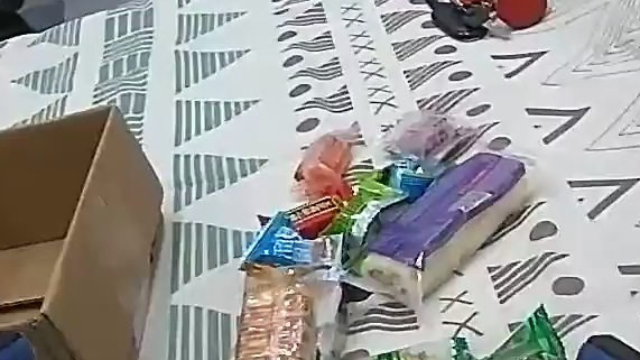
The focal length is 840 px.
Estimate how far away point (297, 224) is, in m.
0.504
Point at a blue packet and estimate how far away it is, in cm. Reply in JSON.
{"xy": [284, 240], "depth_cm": 47.3}
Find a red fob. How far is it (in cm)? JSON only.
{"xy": [525, 2], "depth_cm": 63.5}
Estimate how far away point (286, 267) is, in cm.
42.9
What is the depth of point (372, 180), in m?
0.517
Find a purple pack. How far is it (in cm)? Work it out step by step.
Location: (447, 222)
Edge pixels: (418, 197), (473, 253)
Span in the image = sqrt((473 - 418)**2 + (253 - 197)**2) = 78 px
Physical span ~ 4.5 cm
Distance from the camera = focal length * physical span / span in the image = 840 * 4.5 / 78 = 48.5 cm
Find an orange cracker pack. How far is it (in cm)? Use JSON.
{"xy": [271, 340], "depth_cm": 39.5}
